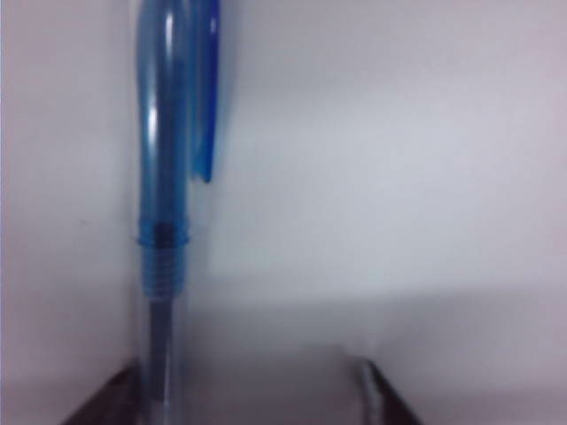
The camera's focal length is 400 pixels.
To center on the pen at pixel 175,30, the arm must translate left.
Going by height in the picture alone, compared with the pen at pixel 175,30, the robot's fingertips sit lower.
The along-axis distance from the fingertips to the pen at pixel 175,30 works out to 19 mm.
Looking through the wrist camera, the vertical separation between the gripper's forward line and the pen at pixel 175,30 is 71 mm up.
